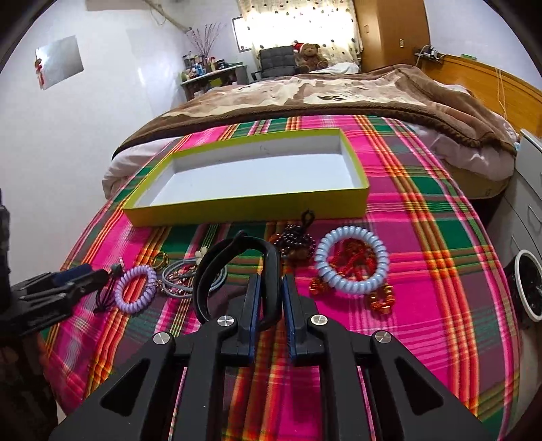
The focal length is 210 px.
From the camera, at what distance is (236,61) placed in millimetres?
2037

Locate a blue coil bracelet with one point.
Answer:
(352, 265)

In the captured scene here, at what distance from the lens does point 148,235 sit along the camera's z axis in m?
0.224

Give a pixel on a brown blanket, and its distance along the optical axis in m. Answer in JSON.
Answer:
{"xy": [305, 92], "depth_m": 0.955}

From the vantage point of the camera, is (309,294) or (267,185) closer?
(309,294)

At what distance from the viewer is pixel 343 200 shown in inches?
6.72

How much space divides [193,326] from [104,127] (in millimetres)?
1758

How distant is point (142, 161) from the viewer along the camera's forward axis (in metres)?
0.619

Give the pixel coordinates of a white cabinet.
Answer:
(528, 190)

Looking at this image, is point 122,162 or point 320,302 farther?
point 122,162

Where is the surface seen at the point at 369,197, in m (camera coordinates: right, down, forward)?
(0.105, -0.032, 0.200)

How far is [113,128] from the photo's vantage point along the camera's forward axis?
1181mm

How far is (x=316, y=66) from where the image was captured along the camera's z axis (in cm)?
184.0

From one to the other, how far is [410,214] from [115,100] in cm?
198.3

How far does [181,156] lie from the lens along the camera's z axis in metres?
0.320

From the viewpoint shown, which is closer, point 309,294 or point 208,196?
point 309,294

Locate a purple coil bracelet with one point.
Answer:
(136, 288)

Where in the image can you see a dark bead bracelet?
[295,241]

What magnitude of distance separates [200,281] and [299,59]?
2673 millimetres

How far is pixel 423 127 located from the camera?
1.399 ft

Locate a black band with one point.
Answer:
(234, 271)

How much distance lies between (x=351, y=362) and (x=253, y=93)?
1.274m

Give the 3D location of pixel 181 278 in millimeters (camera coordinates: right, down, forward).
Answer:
(-77, 45, 170)
